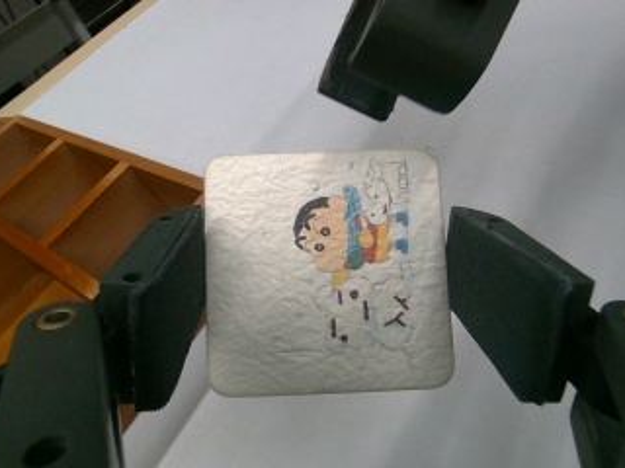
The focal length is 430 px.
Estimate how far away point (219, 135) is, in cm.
29.6
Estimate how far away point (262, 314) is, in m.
0.09
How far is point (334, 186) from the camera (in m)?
0.10
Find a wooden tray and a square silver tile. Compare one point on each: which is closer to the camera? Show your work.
Wooden tray: pixel (4, 234), depth ≈ 20.4 cm
Square silver tile: pixel (329, 273), depth ≈ 9.2 cm
Comparison: 9.2 < 20.4
Closer: square silver tile
